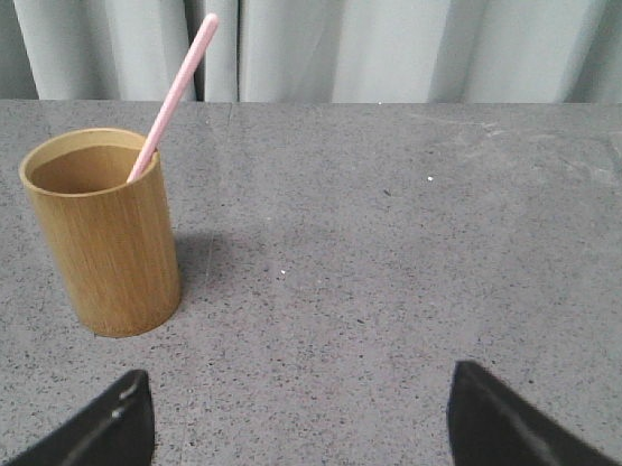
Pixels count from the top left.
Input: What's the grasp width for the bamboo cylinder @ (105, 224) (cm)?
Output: 7.7 cm
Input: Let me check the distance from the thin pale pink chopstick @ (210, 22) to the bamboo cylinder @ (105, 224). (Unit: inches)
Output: 5.2 in
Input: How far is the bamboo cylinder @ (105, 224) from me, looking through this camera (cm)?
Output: 33.2 cm
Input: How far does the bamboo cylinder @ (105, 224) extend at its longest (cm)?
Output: 14.6 cm
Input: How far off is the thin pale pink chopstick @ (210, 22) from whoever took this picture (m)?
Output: 0.311 m
